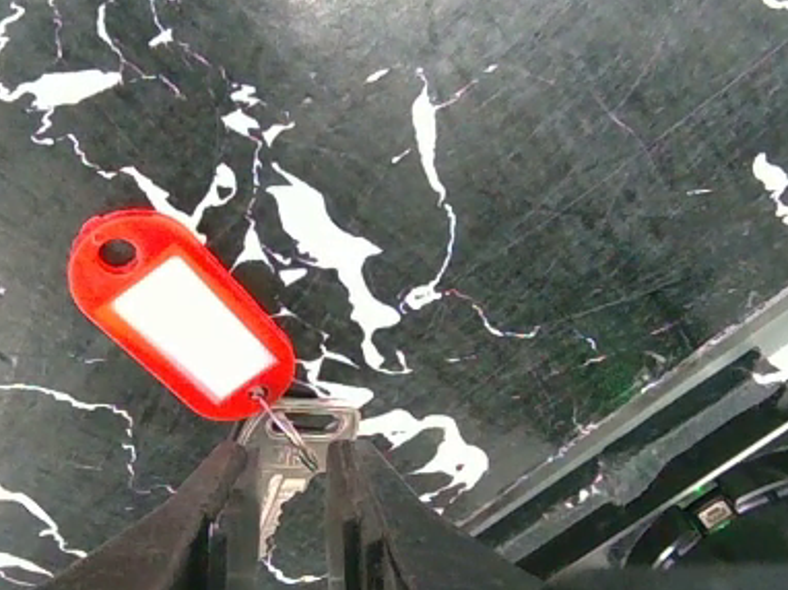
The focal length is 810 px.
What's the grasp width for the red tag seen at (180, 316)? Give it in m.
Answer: 0.023 m
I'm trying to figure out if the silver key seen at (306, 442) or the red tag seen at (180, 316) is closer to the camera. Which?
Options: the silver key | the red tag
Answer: the red tag
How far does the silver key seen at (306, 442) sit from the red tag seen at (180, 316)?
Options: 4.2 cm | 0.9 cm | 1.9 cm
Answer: 4.2 cm
